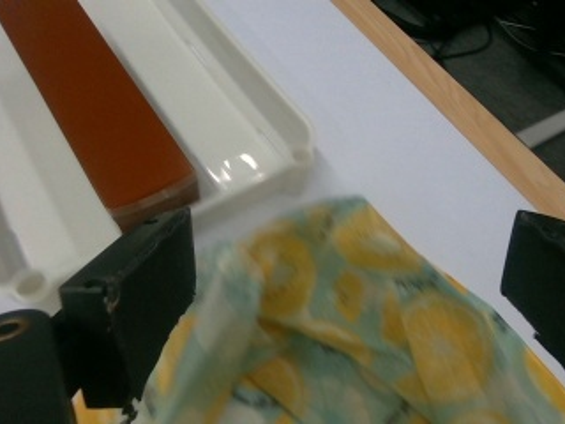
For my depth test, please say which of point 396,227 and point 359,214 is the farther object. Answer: Point 396,227.
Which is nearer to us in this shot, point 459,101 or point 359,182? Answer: Point 359,182.
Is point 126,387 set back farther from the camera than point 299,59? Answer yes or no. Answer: No.
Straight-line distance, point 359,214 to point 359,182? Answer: Approximately 10.6 centimetres.
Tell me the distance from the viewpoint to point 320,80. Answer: Approximately 34.9 centimetres.
